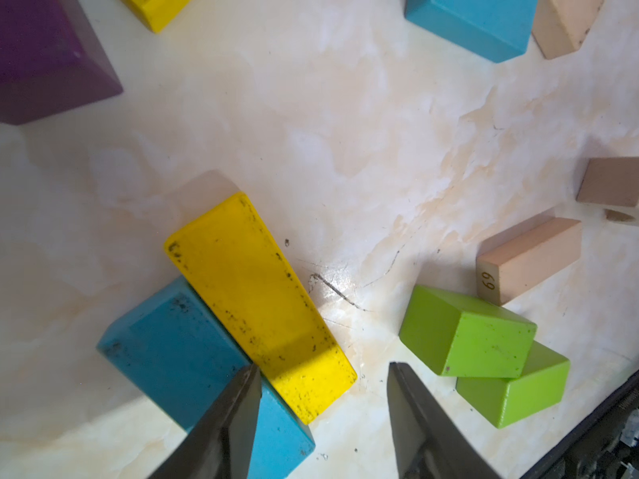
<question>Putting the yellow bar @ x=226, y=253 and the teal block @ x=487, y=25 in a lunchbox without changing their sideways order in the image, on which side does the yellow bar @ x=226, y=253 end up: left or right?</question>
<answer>left</answer>
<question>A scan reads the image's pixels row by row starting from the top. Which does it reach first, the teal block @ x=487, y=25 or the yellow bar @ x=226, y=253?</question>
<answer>the teal block</answer>
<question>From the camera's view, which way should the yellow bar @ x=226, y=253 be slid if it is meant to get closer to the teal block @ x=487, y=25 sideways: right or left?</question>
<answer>right</answer>
